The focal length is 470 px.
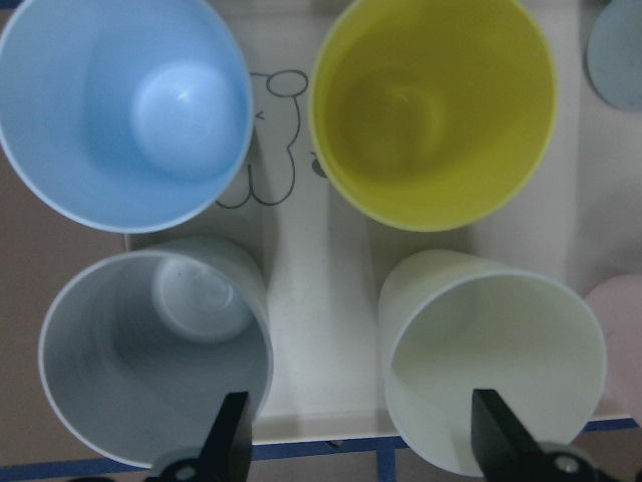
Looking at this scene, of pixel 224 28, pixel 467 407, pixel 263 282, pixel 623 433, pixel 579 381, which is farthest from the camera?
pixel 623 433

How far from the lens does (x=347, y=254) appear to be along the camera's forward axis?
23.3cm

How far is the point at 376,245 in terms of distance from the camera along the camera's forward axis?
9.15 inches

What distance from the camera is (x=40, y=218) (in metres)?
0.223

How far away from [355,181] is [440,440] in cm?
10.4

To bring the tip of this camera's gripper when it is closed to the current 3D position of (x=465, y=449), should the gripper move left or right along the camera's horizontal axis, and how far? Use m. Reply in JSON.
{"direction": "right", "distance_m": 0.041}

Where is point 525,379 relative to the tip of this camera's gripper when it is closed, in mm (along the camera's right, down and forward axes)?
(72, 0, 35)

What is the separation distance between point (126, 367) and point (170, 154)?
0.097 m

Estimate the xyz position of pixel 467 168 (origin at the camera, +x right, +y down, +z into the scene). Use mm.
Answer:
(55, -29, 179)

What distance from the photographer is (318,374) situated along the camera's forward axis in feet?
0.803

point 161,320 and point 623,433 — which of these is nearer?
point 161,320

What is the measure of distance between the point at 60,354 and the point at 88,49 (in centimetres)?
10.8

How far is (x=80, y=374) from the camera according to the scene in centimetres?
16.8

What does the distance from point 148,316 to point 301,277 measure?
0.075m

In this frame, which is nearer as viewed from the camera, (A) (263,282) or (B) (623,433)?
(A) (263,282)

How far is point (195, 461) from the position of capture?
0.366ft

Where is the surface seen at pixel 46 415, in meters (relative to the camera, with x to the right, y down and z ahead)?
(-0.145, 0.090, 0.243)

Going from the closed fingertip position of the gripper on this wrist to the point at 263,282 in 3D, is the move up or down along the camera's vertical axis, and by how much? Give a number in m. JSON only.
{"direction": "up", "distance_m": 0.038}

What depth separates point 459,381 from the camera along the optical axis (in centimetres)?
21.9

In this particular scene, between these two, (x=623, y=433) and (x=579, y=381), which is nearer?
(x=579, y=381)

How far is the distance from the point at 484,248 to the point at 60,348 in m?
0.190

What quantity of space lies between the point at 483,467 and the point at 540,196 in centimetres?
14.0

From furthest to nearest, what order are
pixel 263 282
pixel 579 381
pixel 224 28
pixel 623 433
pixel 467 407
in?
pixel 623 433, pixel 263 282, pixel 467 407, pixel 579 381, pixel 224 28

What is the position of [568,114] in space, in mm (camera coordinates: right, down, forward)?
(117, -61, 223)

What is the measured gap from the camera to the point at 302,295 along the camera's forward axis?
0.236 meters

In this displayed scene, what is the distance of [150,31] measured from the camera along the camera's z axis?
17.8cm

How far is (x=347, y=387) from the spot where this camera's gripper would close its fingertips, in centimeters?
8.9
